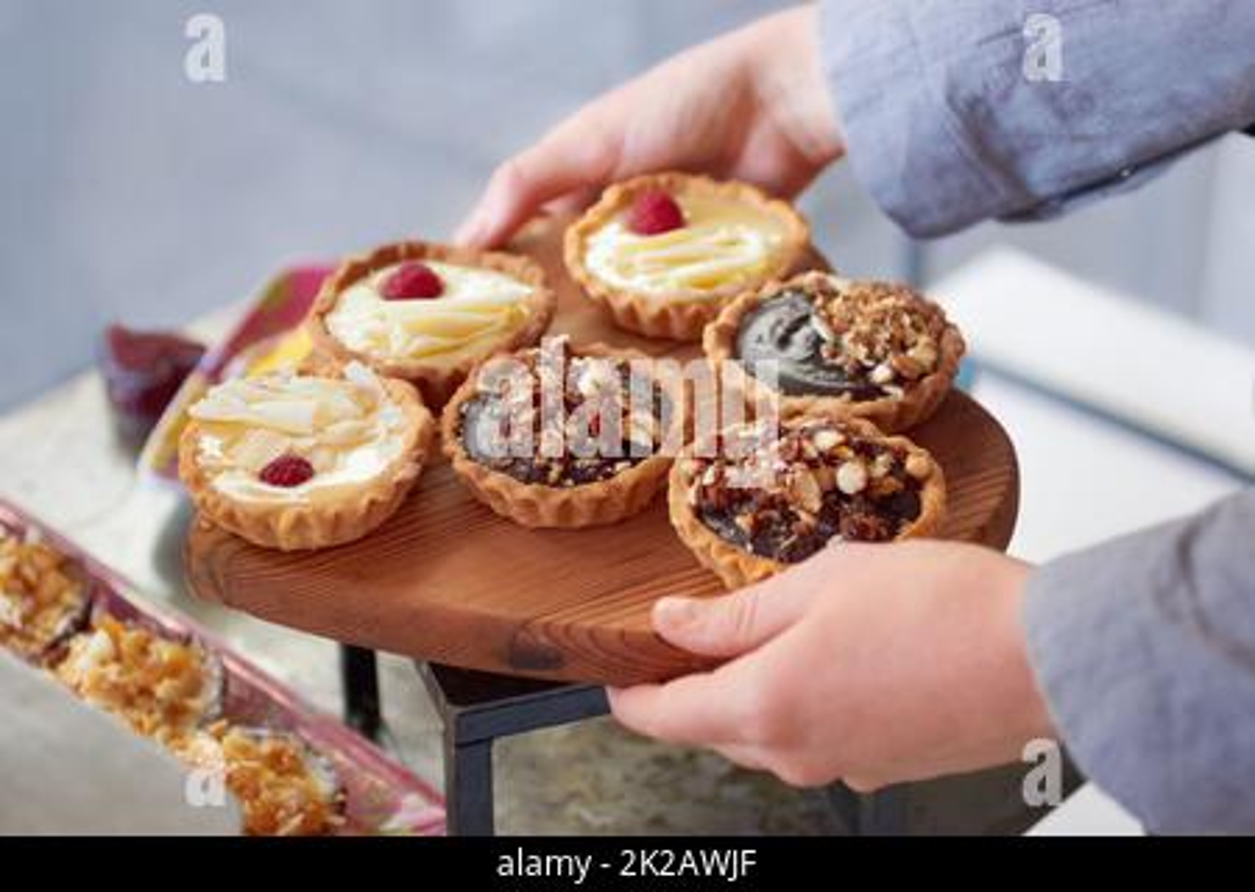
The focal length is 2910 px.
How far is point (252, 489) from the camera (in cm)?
92.4
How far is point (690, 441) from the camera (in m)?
0.954
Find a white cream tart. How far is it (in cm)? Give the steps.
Location: (305, 455)
Endpoints: (179, 472), (430, 439)
Span in the image = √((430 - 179)² + (472 - 439)²) = 253 px
True span ≈ 8.2 cm
Distance = focal length · true span / span in the image = 2910 · 8.2 / 253 = 94.3 cm
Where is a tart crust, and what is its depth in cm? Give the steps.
Location: (768, 567)
Endpoints: (681, 539), (944, 480)
Span in the image = √((944 - 681)² + (539 - 480)²) = 270 px
True span ≈ 8.3 cm
Distance = focal length · true span / span in the image = 2910 · 8.3 / 270 = 89.5 cm
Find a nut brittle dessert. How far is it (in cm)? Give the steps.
Location: (143, 678)
Endpoints: (65, 653), (221, 703)
Span in the image = √((221 - 65)² + (703 - 653)²) = 164 px
True span ≈ 5.6 cm
Distance = focal length · true span / span in the image = 2910 · 5.6 / 164 = 99.4 cm
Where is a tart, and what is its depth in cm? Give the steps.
Location: (799, 494)
Endpoints: (670, 508), (941, 475)
Span in the image = √((941 - 670)² + (508 - 475)²) = 273 px
True span ≈ 8.5 cm
Distance = focal length · true span / span in the image = 2910 · 8.5 / 273 = 90.6 cm
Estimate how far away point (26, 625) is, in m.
1.011
